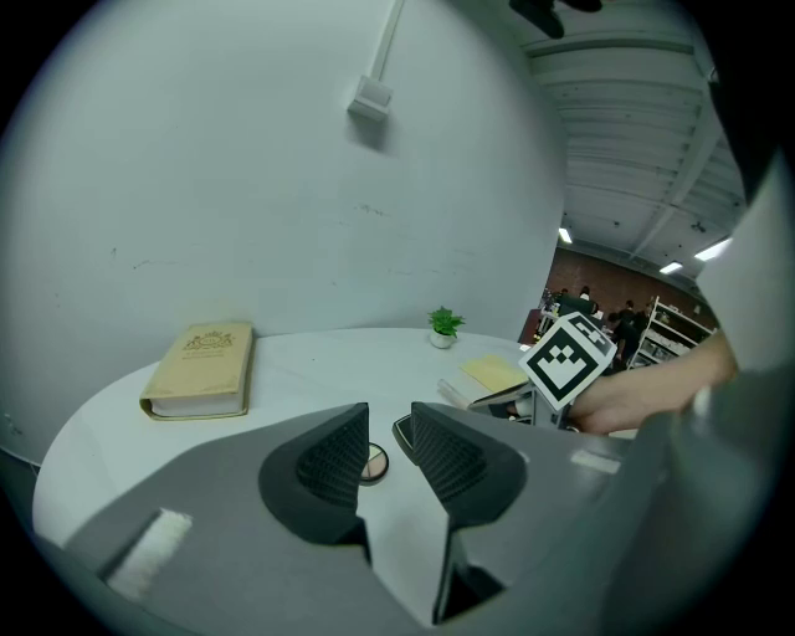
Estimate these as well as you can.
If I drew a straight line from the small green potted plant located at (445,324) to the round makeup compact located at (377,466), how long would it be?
approx. 358 millimeters
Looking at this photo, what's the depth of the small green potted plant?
approx. 466 millimeters
